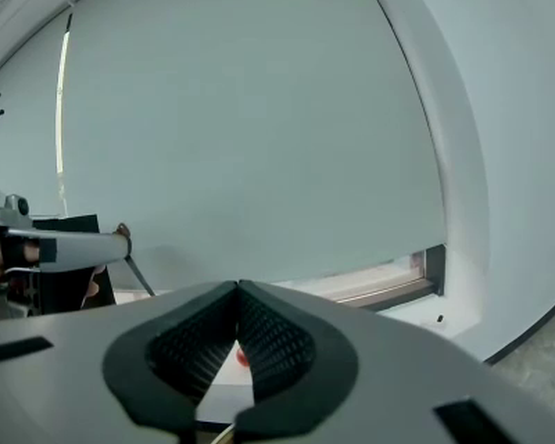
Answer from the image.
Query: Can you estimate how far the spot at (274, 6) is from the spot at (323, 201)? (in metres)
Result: 0.849
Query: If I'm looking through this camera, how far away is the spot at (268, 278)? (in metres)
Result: 0.788
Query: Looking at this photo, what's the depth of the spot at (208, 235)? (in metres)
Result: 0.764
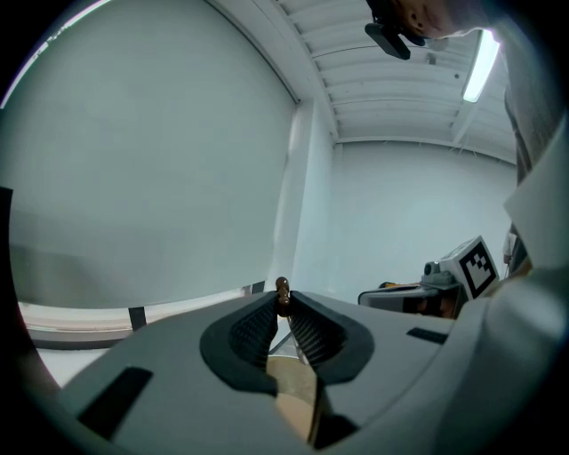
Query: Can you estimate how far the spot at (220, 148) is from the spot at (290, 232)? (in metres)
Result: 0.734
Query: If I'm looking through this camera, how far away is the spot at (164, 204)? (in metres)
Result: 0.424
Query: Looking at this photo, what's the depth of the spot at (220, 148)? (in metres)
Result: 0.604
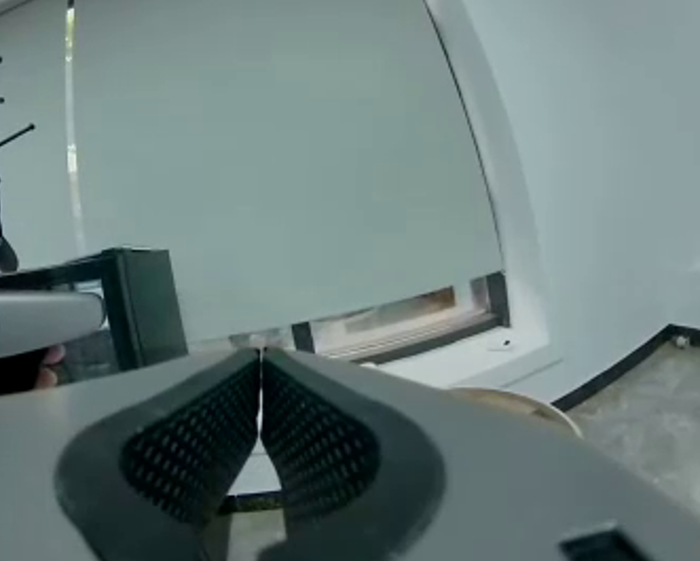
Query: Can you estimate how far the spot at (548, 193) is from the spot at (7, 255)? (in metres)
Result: 1.903
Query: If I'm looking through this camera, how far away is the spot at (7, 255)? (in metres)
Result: 0.624
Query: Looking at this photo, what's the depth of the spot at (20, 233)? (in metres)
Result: 0.951
